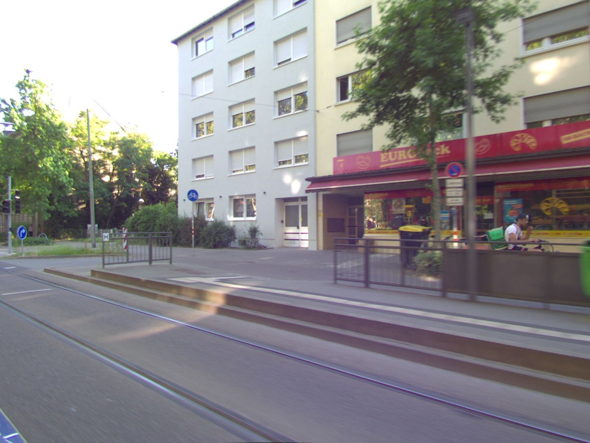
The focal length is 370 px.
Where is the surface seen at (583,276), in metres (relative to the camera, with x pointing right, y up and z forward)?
(3.98, -0.74, 5.36)

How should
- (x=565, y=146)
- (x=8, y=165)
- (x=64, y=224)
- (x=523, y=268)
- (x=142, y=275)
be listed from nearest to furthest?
(x=523, y=268), (x=142, y=275), (x=565, y=146), (x=8, y=165), (x=64, y=224)

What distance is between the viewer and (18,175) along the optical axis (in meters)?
30.9

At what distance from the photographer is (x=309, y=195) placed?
63.4 feet

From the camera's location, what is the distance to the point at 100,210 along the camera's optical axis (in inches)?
1999

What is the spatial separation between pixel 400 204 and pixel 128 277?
1238 centimetres

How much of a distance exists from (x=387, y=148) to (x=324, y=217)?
454 centimetres

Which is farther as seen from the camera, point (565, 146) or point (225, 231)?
point (225, 231)

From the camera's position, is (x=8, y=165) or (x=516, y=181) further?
(x=8, y=165)

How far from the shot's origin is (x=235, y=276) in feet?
31.3

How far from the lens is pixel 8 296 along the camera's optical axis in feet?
25.1

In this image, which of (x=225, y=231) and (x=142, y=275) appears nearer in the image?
(x=142, y=275)

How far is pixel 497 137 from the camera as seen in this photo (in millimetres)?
13543

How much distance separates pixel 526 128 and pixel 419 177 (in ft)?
12.4

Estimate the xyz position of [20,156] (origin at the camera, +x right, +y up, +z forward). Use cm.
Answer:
(-2353, 544, 3015)

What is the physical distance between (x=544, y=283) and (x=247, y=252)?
14926 mm

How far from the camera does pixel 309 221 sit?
19.4 metres

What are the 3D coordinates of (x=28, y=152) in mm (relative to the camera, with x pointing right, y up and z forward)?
(-23379, 5887, 30869)

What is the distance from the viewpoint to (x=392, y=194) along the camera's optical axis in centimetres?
1673

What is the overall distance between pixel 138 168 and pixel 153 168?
2711 mm

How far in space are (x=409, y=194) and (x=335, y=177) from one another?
335 centimetres

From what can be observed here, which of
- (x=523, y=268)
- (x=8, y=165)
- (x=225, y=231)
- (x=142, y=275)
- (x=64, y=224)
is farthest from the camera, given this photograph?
(x=64, y=224)

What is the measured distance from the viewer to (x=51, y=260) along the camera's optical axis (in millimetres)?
16107
